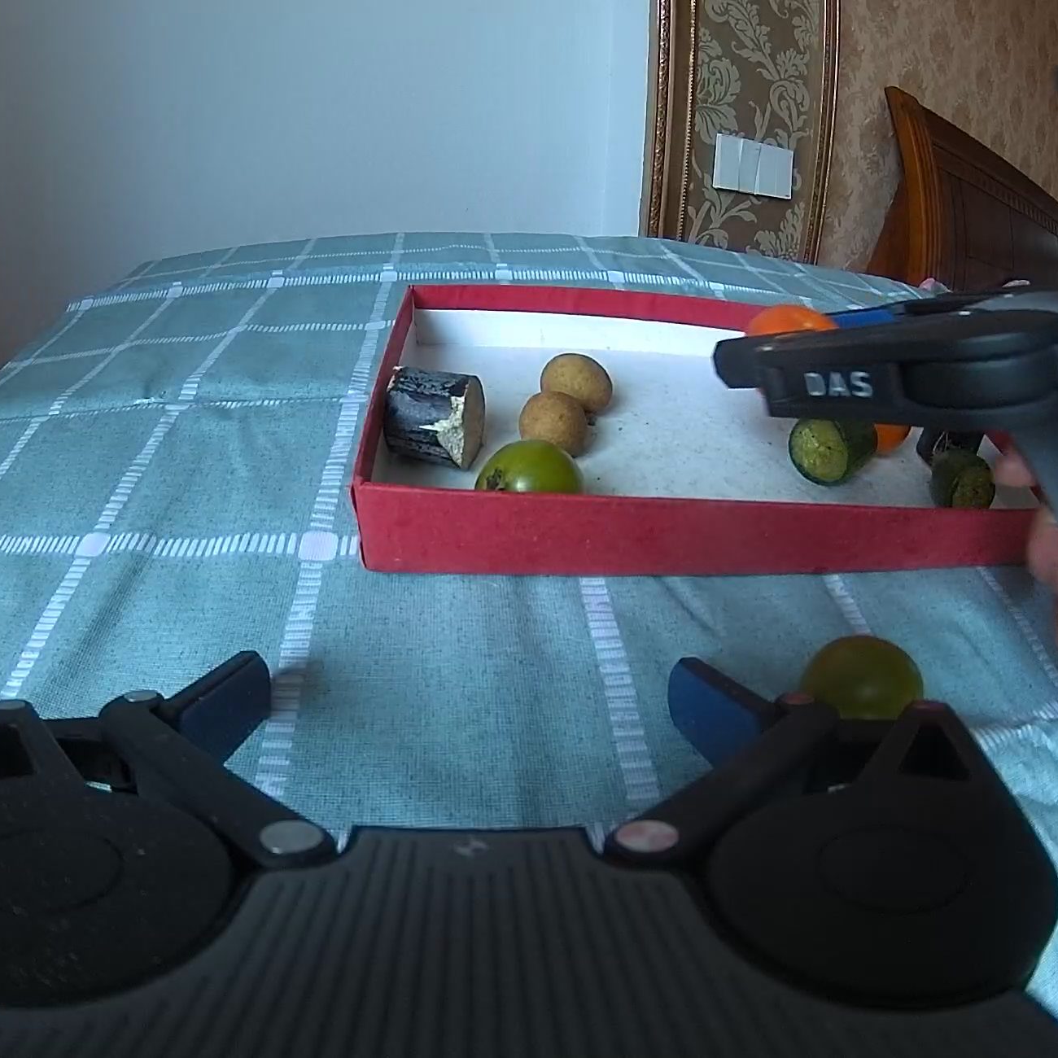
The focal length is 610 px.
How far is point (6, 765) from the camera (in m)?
0.071
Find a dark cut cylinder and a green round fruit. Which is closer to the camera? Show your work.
Dark cut cylinder: pixel (434, 415), depth ≈ 20.9 cm
Green round fruit: pixel (531, 471), depth ≈ 17.6 cm
Comparison: 17.6 < 20.9
Closer to the camera: green round fruit
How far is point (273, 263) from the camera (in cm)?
51.1
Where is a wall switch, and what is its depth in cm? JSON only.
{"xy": [752, 167], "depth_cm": 76.4}
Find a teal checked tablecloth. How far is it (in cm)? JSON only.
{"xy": [120, 424], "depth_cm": 26.4}
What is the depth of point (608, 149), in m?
0.774
